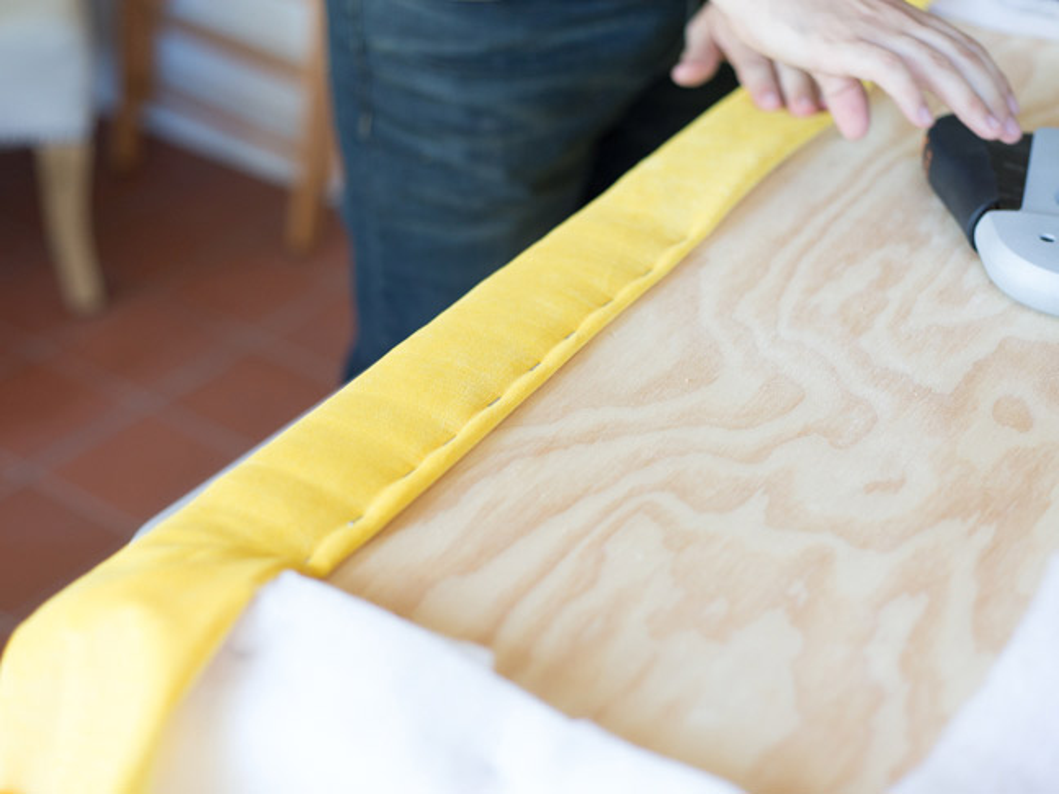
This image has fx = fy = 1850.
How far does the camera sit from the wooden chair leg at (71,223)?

approximately 262.9 cm

